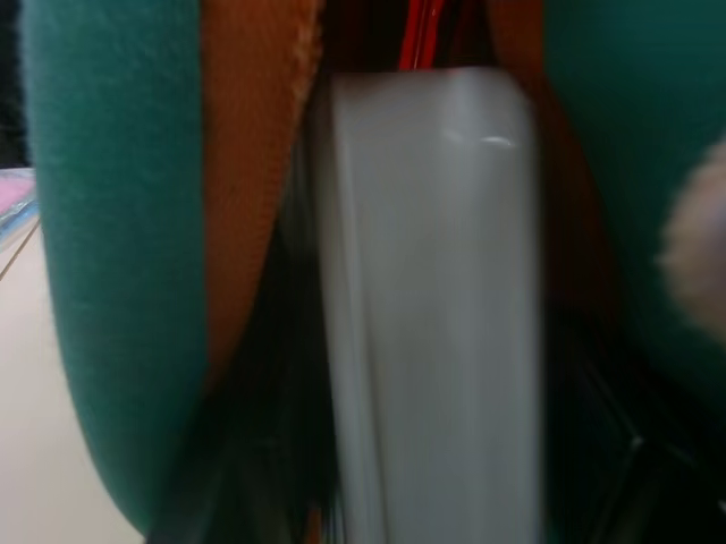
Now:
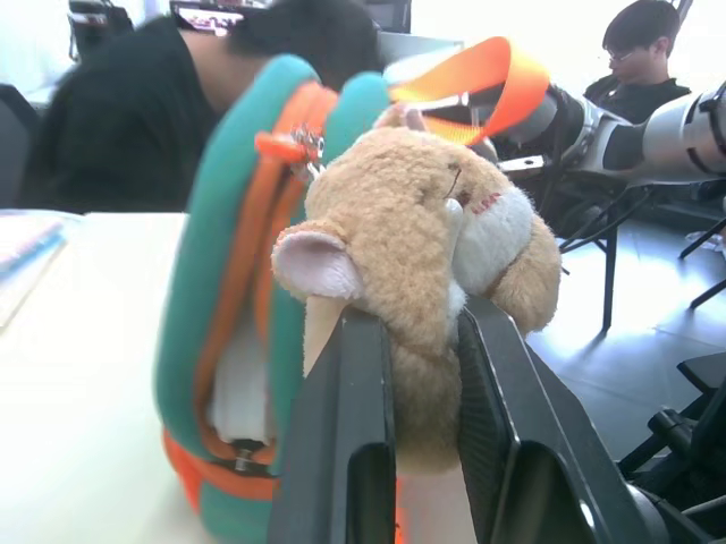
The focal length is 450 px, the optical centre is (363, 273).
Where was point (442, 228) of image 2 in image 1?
moved
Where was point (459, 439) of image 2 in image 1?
on the gripper
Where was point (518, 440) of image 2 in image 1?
on the gripper
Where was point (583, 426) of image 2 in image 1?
on the gripper
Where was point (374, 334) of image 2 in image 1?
moved
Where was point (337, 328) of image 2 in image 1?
moved
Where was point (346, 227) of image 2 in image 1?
moved
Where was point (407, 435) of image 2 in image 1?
moved
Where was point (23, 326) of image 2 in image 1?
out of view
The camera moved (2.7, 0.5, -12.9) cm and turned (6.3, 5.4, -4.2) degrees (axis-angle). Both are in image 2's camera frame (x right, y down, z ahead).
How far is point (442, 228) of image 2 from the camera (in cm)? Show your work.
Same point in image 1: it moved, so can't triangulate
Depth by eye ≈ 8.7 cm
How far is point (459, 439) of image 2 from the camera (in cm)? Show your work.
Same point in image 1: it moves with the camera, so can't triangulate
Depth by eye ≈ 7.8 cm
